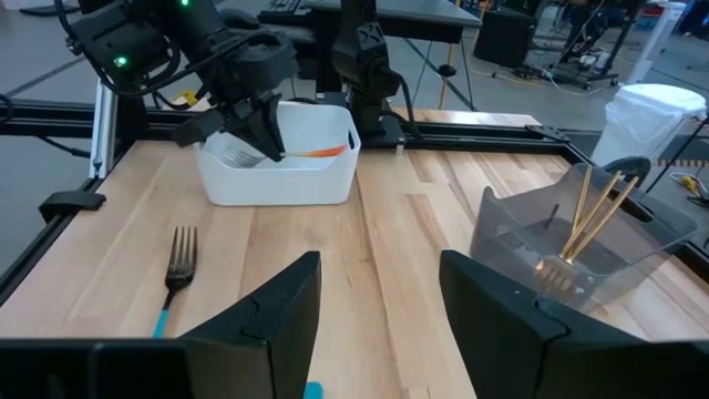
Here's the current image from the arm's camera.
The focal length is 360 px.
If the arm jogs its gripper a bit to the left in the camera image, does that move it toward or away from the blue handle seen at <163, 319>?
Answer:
toward
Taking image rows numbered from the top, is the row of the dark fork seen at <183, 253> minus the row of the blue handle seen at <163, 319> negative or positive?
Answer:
negative
